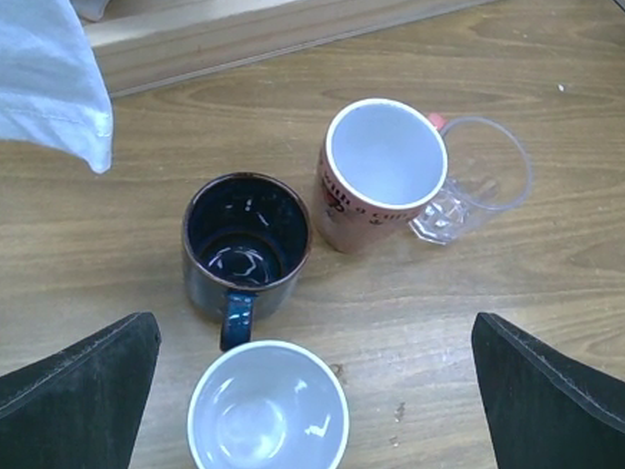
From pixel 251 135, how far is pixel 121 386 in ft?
0.933

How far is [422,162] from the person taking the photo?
321 millimetres

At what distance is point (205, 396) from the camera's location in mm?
257

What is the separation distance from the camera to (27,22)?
0.510 ft

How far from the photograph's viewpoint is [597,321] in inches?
15.21

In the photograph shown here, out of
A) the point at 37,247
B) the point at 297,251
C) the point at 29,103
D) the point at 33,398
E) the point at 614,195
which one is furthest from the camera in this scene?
the point at 614,195

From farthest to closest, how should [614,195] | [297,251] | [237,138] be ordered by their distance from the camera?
1. [614,195]
2. [237,138]
3. [297,251]

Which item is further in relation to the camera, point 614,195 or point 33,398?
point 614,195

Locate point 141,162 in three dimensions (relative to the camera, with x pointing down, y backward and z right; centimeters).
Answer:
(-4.6, -36.8, -11.0)

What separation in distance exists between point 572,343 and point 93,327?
0.309 metres

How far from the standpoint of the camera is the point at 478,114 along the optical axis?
44.2 centimetres

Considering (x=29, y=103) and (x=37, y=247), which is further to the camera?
(x=37, y=247)

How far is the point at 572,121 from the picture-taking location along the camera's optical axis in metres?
0.459

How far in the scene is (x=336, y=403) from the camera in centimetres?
24.4

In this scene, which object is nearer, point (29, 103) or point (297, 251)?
point (29, 103)

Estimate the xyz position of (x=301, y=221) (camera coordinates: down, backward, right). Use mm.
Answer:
(-6, -292, -5)

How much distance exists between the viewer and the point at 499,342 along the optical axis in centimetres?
12.4

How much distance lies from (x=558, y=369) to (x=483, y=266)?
0.973ft

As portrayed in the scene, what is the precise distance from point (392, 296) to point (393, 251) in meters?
0.032

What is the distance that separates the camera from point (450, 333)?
361 millimetres

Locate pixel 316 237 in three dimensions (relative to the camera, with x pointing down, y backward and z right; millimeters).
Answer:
(2, -370, 3)

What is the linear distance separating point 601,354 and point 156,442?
0.970ft

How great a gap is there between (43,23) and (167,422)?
0.221 m
